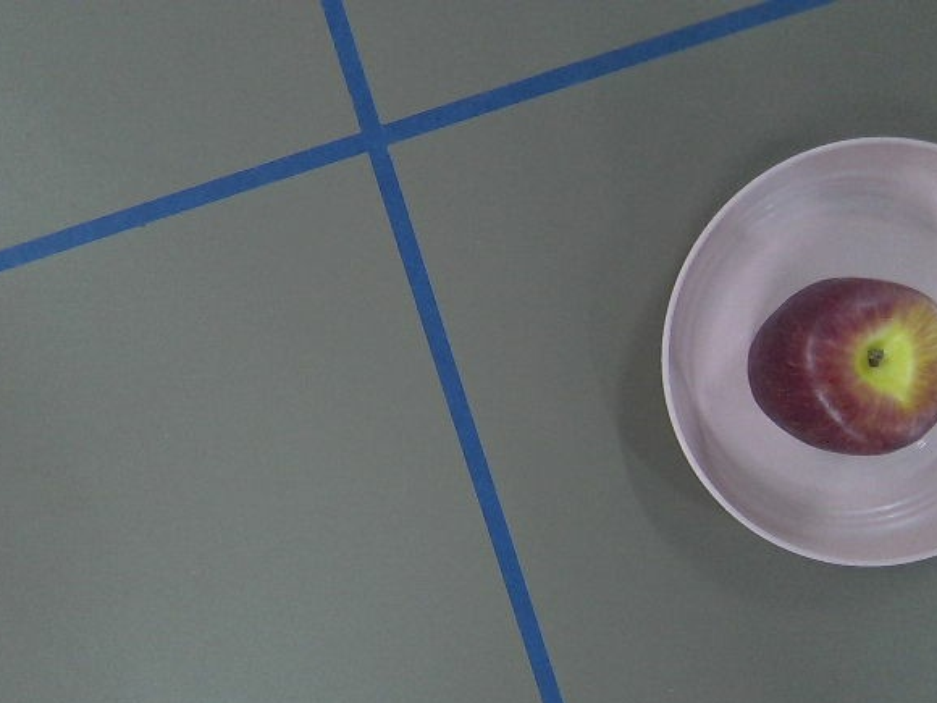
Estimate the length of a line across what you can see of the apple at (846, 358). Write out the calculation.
True span ≈ 7.3 cm
Opposite edges: (846, 278), (846, 453)
Span in pixels = 453 − 278 = 175 px
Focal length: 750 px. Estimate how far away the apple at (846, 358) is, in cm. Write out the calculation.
Distance from the camera = focal length × true span ÷ span in pixels = 750 × 7.3 ÷ 175 = 31.3 cm
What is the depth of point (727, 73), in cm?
36.7
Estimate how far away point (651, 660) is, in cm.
38.4
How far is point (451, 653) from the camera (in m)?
0.386
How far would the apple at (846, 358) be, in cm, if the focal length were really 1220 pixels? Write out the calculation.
Distance from the camera = focal length × true span ÷ span in pixels = 1220 × 7.3 ÷ 175 = 50.9 cm
